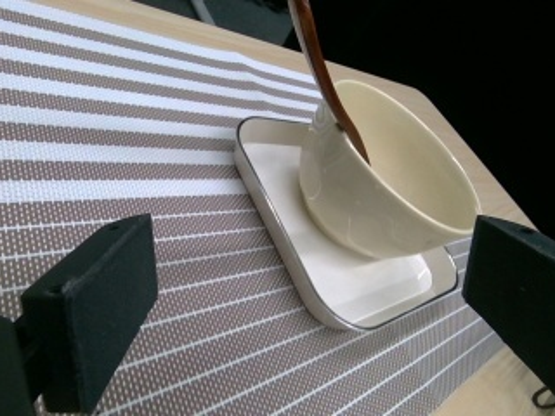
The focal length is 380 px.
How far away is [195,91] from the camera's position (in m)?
0.268

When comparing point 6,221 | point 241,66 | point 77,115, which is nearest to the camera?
point 6,221

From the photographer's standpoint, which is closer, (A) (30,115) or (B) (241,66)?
(A) (30,115)

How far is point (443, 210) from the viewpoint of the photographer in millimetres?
255

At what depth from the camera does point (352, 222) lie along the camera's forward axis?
210 millimetres

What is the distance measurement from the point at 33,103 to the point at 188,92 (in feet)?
0.327

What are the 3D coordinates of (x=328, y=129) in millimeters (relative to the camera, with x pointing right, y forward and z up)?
(27, 200, 42)

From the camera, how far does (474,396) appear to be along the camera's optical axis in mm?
234

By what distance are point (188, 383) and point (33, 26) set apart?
0.218m

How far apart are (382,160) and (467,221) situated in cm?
8.0

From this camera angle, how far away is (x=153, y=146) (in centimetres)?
21.3

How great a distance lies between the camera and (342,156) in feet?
0.633

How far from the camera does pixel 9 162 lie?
16.2 cm

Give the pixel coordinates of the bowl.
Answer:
(394, 182)

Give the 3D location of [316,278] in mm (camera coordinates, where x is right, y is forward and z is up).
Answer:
(23, 218, -40)

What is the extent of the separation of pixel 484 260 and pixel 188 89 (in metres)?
0.229

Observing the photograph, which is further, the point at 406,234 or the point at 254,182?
the point at 254,182

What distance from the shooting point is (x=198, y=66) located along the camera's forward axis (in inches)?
11.36
